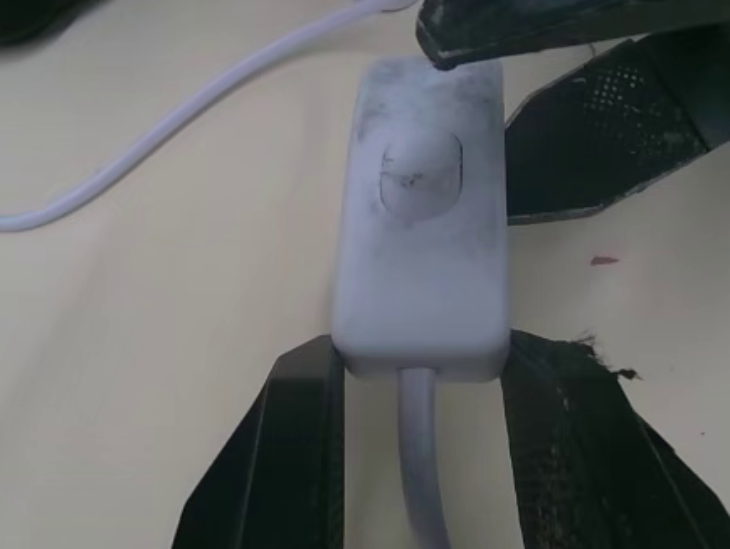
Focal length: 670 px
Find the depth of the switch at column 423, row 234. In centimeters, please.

About 9.2 cm

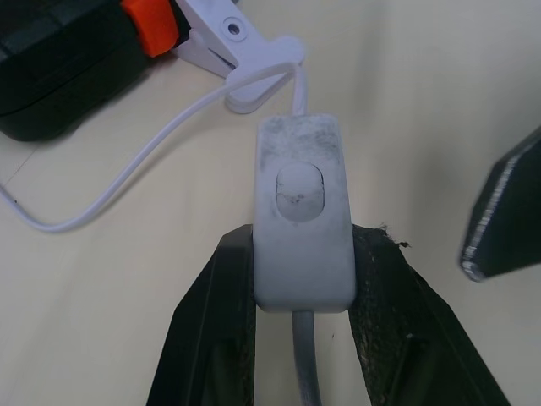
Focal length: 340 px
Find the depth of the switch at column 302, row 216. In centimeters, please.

About 8.0 cm

